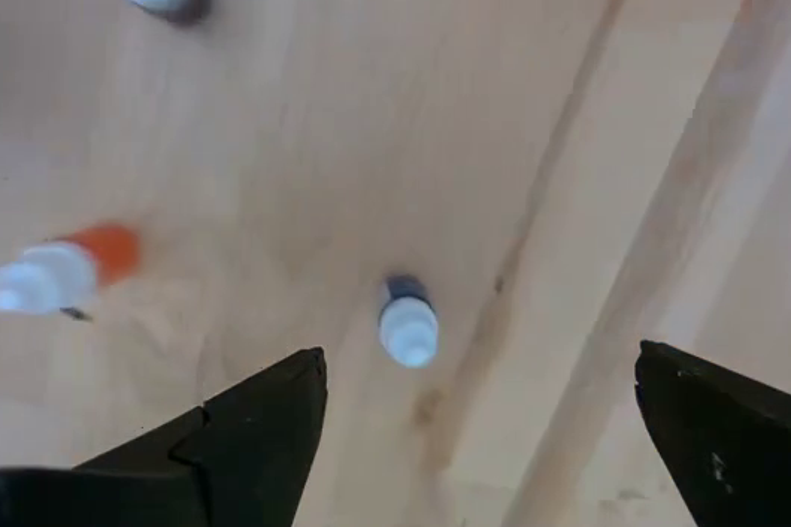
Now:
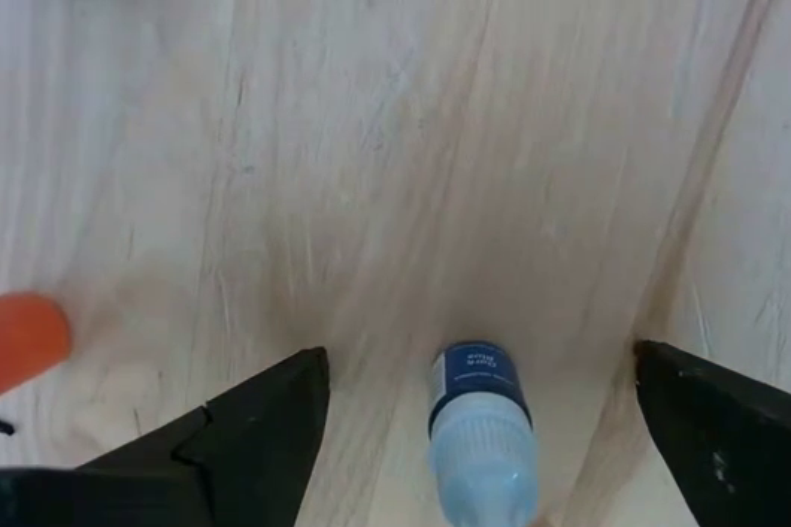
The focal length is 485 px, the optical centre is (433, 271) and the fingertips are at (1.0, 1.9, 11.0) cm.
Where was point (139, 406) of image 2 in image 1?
[183, 310]
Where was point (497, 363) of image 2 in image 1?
[417, 287]
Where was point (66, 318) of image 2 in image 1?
[138, 241]
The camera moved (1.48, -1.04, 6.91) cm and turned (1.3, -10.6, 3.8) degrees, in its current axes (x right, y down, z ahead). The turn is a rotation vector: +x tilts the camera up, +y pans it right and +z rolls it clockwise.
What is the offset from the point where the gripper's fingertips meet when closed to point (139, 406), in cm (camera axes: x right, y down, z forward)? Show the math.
In image 1: (183, 310)
Lens distortion: small
With the camera's turn undone = (183, 310) rotated by (-1.3, 10.6, -3.8) degrees = (290, 330)
Disparity in x = 290 - 139 = 151 px
Pixels from centre = 290 - 433 = -143 px
Depth = (focal length · move right - pixels from centre · move ahead) / disparity = (485 · 1.48 - (-143) · 6.91) / 151 = (717.8 - (-988.13)) / 151 = 1705.93 / 151 = 11.3 cm
Right of the camera = (x - centre x) · depth / focal length = (139 - 433) · 11.3 / 485 = -6.8 cm
Down from the camera = (y - centre y) · depth / focal length = (406 - 271) · 11.3 / 485 = 3.1 cm
From the fingertips = (right, down, depth) - fingertips = (-6.8, 3.1, 11.3) - (1.0, 1.9, 11.0) = (-7.8, 1.2, 0.3) cm
Would closing now pinch that exact spot? no
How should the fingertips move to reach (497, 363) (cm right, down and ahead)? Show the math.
In image 1: (417, 287)
Lens distortion: small
With the camera's turn undone = (417, 287) rotated by (-1.3, 10.6, -3.8) degrees = (509, 296)
Disparity in y = 296 - 363 = -67 px
Pixels from centre = 296 - 271 = 25 px
Depth = (focal length · move down - pixels from centre · move ahead) / disparity = (485 · (-1.04) - 25 · 6.91) / (-67) = (-504.4 - 172.75) / (-67) = -677.15 / (-67) = 10.1 cm
Right of the camera = (x - centre x) · depth / focal length = (497 - 433) · 10.1 / 485 = 1.3 cm
Down from the camera = (y - centre y) · depth / focal length = (363 - 271) · 10.1 / 485 = 1.9 cm
From the fingertips = (right, down, depth) - fingertips = (1.3, 1.9, 10.1) - (1.0, 1.9, 11.0) = (0.3, 0.0, -0.9) cm
Would closing now pinch that exact spot? yes
